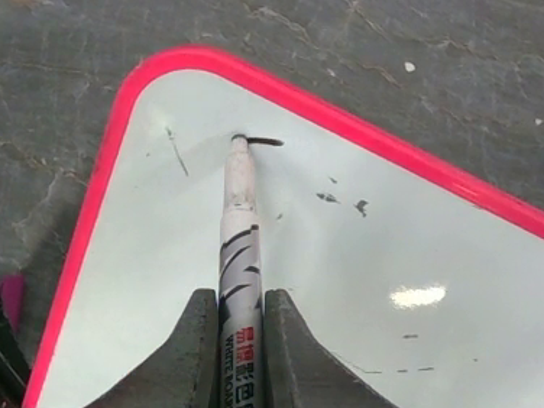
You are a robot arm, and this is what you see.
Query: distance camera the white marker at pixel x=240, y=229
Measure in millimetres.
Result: I'd estimate 140 millimetres.
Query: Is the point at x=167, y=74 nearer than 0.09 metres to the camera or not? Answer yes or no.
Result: no
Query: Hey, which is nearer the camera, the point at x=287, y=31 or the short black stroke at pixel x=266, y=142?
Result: The short black stroke at pixel x=266, y=142, I think.
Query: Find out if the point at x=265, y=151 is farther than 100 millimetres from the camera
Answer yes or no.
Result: yes
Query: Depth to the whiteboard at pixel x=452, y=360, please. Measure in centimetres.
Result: The camera is 19.7 centimetres from the whiteboard at pixel x=452, y=360.
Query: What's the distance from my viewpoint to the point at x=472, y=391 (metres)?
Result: 0.200 metres.
